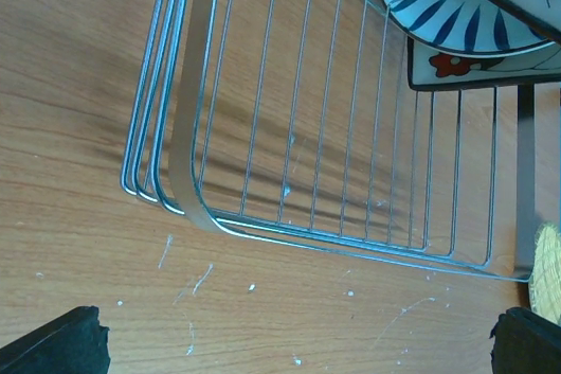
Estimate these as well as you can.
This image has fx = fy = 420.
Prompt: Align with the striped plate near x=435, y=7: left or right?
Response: Right.

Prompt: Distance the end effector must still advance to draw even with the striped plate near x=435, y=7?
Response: Approximately 302 mm.

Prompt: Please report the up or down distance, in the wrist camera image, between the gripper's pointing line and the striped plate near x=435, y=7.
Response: 61 mm up.

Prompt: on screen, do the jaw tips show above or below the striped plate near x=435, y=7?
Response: Below.

